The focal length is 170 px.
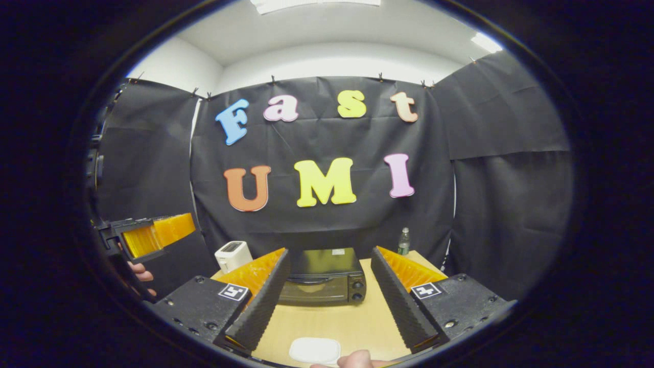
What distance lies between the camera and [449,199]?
3.173 feet

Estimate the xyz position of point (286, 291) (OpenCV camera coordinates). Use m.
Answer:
(-0.151, 0.433, 0.473)

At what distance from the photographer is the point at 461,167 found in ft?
2.864

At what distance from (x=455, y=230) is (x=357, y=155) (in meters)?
0.987

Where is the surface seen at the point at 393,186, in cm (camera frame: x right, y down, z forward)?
(41.2, -1.0, 97.7)

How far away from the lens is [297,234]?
95.3 cm

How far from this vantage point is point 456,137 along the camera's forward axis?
0.874 metres

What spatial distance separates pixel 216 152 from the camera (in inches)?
31.84

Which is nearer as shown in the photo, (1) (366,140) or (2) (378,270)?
(2) (378,270)

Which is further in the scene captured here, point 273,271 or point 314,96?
point 314,96

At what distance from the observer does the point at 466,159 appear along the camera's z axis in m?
0.802

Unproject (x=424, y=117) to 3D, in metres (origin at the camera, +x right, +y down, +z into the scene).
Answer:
(0.744, -0.613, 0.984)

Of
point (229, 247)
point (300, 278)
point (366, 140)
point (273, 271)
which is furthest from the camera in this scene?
point (366, 140)

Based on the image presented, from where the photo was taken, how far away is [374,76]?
1.038m

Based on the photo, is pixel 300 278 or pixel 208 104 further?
pixel 208 104

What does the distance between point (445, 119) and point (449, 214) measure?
33.12 inches

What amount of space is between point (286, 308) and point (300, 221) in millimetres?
597

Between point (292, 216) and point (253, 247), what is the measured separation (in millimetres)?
354

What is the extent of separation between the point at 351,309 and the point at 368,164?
0.890m

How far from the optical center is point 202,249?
71.3 centimetres

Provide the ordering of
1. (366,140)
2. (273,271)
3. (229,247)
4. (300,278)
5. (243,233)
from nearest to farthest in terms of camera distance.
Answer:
1. (273,271)
2. (300,278)
3. (229,247)
4. (243,233)
5. (366,140)

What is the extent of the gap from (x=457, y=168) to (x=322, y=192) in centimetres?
100.9

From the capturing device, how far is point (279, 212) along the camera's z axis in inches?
37.64
